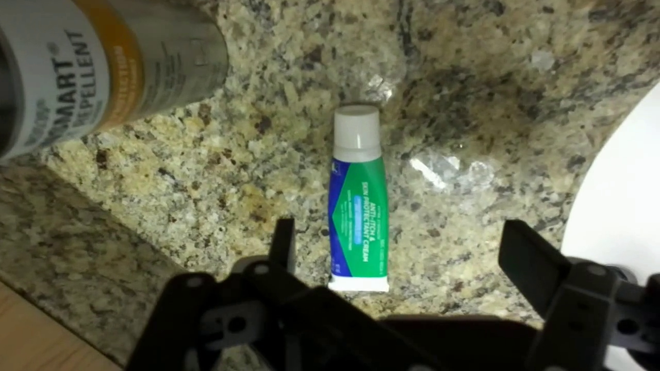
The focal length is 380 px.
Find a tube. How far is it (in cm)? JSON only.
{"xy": [358, 213], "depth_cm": 20.4}
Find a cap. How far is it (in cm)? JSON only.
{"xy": [356, 117], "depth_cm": 18.4}
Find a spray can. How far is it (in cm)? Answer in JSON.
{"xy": [109, 61], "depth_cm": 11.8}
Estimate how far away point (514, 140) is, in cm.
19.2
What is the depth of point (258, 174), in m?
0.223
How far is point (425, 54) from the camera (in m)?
0.185
